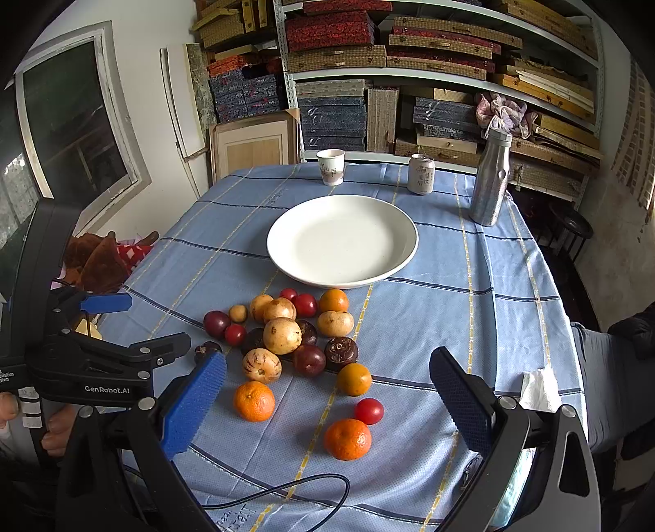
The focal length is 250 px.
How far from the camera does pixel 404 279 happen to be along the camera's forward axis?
38.1cm

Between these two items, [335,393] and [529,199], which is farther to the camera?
[529,199]

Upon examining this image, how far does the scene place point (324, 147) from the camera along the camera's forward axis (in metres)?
1.399

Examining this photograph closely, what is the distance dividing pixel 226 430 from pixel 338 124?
149.5 centimetres

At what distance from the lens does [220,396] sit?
272 mm

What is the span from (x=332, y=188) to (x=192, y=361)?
19.80 inches

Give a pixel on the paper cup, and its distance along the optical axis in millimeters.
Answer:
(331,167), 585 millimeters

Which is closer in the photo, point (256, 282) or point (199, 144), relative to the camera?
point (256, 282)

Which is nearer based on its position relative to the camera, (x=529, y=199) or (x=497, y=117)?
(x=497, y=117)

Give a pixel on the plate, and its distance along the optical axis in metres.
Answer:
(286,261), 0.407 metres

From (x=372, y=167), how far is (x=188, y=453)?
29.87 inches

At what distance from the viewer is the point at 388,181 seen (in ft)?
2.044

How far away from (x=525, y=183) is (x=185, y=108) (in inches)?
82.24

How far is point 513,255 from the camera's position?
15.38 inches

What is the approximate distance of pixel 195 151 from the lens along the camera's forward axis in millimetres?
1369

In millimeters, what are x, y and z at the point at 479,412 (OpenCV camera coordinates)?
(52, 47, 67)

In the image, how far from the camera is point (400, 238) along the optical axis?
1.402ft

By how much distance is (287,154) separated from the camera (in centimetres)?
133.3

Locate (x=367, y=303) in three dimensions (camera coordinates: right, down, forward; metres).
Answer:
(0.055, 0.034, 0.357)
